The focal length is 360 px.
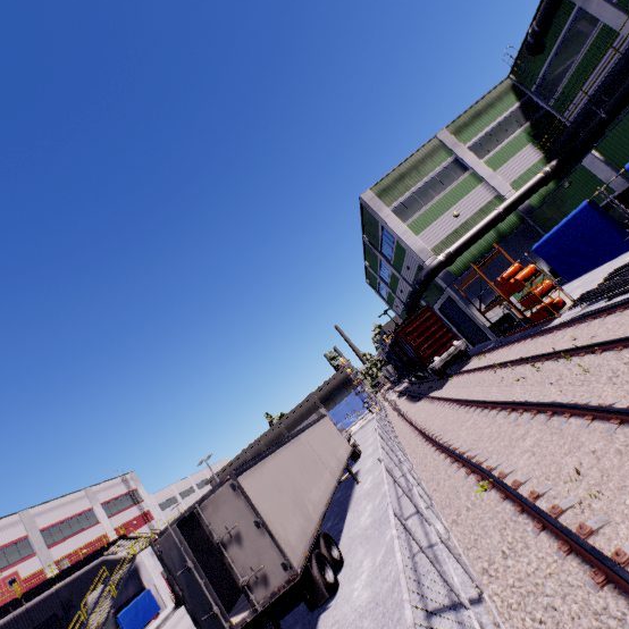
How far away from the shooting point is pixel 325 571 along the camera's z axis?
33.3ft

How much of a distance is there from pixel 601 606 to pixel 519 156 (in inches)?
1243

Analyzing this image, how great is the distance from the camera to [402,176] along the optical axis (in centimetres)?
2885

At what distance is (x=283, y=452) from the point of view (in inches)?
519

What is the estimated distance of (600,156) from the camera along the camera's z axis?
18522mm

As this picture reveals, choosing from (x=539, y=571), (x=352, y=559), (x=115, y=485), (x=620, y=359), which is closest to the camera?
(x=539, y=571)

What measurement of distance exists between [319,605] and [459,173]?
28.9 meters

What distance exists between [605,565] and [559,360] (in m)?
8.38

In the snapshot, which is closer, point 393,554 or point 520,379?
point 393,554

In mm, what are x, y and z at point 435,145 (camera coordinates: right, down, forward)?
(9922, -13850, 28899)

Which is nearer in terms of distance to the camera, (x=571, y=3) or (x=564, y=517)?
(x=564, y=517)

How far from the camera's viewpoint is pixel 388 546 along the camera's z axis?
30.8 ft

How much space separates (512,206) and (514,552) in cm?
2614

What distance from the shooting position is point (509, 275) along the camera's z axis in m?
18.3

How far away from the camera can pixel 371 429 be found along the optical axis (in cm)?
3942

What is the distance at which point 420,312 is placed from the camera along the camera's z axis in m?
26.5

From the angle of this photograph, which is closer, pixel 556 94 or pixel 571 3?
pixel 571 3

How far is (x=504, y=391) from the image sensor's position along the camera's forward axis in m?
12.5

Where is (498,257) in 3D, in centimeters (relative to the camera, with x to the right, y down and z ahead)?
(1375, -432, 2642)

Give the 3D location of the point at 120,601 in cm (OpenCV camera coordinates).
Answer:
(-1668, 2470, 3296)

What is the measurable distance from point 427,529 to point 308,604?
3819 millimetres

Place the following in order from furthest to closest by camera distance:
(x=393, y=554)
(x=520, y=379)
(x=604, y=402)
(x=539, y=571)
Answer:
(x=520, y=379), (x=393, y=554), (x=604, y=402), (x=539, y=571)

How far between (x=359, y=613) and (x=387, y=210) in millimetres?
25534
